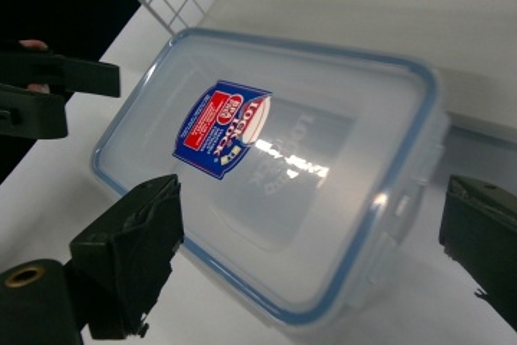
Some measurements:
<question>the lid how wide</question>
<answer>about 11.8 cm</answer>
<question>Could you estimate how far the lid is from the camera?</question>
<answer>about 14.8 cm</answer>
